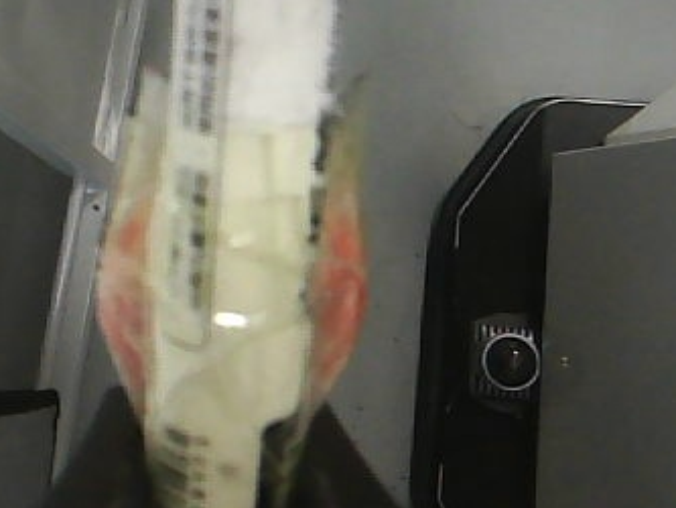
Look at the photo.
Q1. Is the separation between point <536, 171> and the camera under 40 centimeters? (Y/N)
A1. N.

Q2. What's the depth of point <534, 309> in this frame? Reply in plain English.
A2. Somewhere near 93.5 centimeters.

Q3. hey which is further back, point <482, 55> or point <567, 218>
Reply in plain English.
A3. point <482, 55>

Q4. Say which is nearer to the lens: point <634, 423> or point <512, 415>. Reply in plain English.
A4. It looks like point <634, 423> is nearer.

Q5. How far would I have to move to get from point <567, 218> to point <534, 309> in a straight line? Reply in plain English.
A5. Approximately 10.7 centimeters.

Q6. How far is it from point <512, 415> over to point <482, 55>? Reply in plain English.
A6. Somewhere around 40.3 centimeters.

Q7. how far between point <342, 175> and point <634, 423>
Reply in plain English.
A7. That's roughly 68.1 centimeters.

